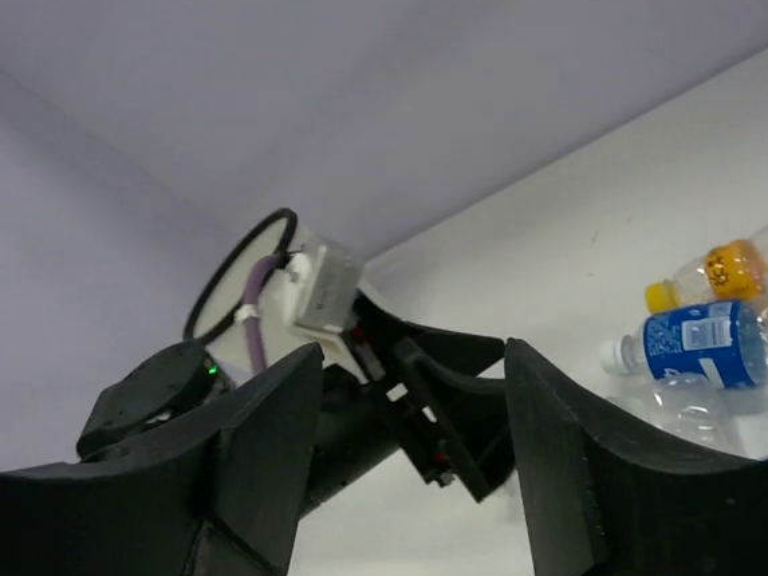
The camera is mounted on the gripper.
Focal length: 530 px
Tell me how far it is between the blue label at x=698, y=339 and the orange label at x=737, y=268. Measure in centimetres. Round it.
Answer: Around 7 centimetres, point to point.
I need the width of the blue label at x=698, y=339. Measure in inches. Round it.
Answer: The blue label at x=698, y=339: about 2 inches.
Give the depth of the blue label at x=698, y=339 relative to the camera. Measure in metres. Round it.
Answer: It's about 0.37 metres away.
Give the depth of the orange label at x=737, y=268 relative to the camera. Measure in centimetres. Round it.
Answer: It's 39 centimetres away.
